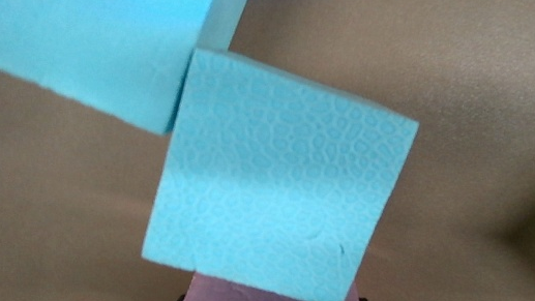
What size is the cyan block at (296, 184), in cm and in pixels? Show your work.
True size ≈ 5.8 cm
Opposite edges: (168, 151), (383, 207)
Apparent size = √((383 - 168)² + (207 - 151)²) = 222 px
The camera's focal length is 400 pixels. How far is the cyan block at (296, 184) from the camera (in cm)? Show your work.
Distance from the camera = focal length × true size / apparent size = 400 × 5.8 / 222 = 10.5 cm
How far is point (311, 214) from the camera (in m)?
0.108
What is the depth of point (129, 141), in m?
0.162
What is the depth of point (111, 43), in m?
0.096
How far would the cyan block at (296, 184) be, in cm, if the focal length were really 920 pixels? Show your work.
Distance from the camera = focal length × true size / apparent size = 920 × 5.8 / 222 = 24.0 cm
